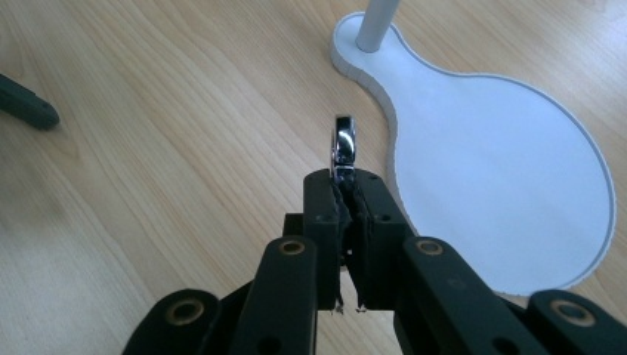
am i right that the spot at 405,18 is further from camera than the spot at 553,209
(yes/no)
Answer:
yes
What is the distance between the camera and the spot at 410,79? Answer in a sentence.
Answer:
The depth is 25.0 centimeters.
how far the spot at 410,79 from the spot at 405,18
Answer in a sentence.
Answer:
They're about 7.5 centimeters apart.
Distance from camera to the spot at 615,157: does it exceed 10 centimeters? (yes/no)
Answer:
yes
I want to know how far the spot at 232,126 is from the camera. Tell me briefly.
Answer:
About 23.8 centimeters.
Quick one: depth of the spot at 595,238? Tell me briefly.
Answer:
22.5 centimeters from the camera.
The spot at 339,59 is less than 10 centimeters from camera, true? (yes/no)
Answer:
no
